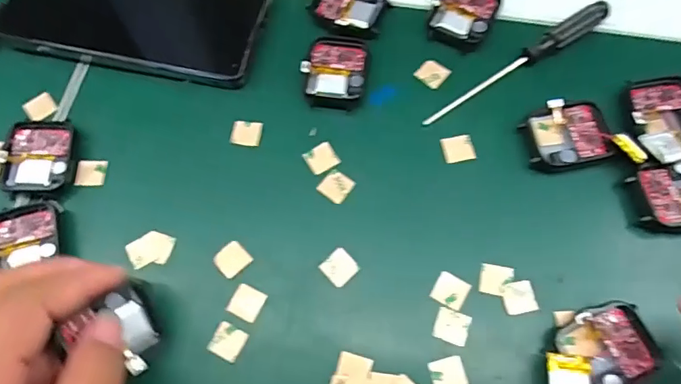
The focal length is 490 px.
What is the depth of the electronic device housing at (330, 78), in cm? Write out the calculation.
Edge pixels: (334, 37), (334, 108)
Real size ≈ 4.3 cm
Apparent size = 108 - 37 = 71 px
Depth = focal length × real size / apparent size = 490 × 4.3 / 71 = 29.7 cm
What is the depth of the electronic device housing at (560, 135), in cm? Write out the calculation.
Edge pixels: (527, 151), (606, 124)
Real size ≈ 4.7 cm
Apparent size = √((606 - 527)² + (151 - 124)²) = 83 px
Depth = focal length × real size / apparent size = 490 × 4.7 / 83 = 27.7 cm
